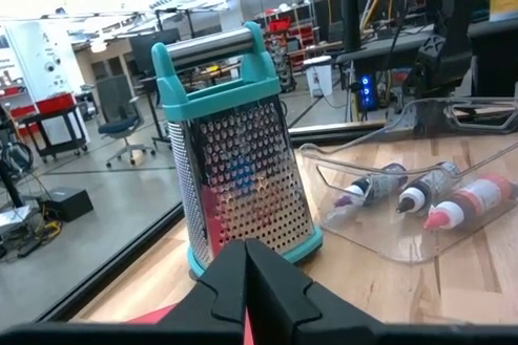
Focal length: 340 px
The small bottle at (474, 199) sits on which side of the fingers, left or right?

Right for the small bottle at (474, 199).

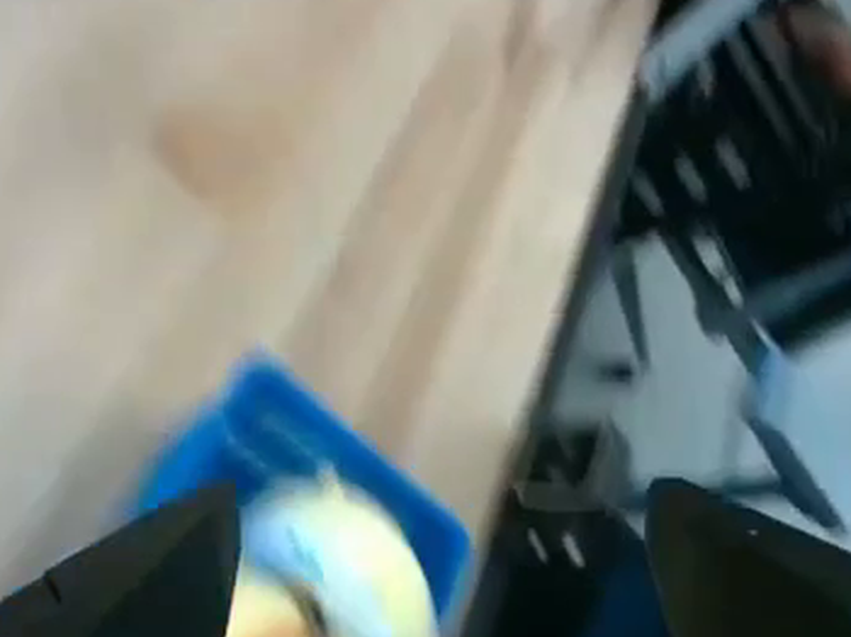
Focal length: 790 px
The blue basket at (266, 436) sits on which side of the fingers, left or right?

Left for the blue basket at (266, 436).

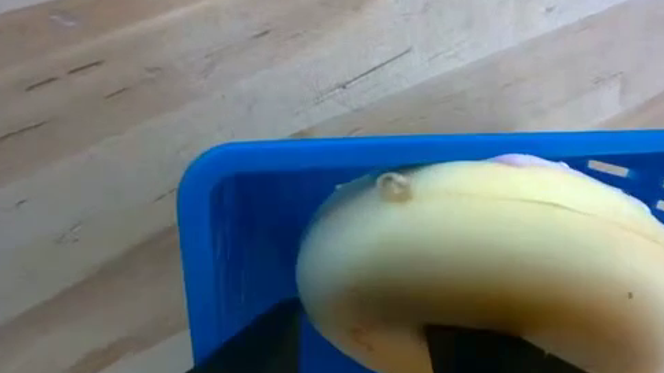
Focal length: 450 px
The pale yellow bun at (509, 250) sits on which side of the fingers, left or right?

Right for the pale yellow bun at (509, 250).

